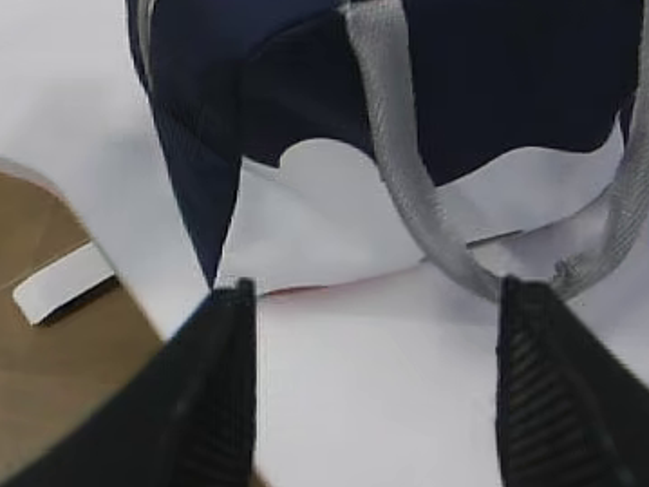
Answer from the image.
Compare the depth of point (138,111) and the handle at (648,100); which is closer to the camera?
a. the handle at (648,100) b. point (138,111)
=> a
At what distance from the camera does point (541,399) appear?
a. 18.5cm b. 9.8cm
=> b
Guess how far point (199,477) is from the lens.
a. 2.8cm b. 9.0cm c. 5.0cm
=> b
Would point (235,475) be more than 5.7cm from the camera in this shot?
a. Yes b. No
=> a
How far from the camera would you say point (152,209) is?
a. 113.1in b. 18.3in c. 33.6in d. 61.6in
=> b
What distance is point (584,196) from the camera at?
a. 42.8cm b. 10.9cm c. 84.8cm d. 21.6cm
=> a
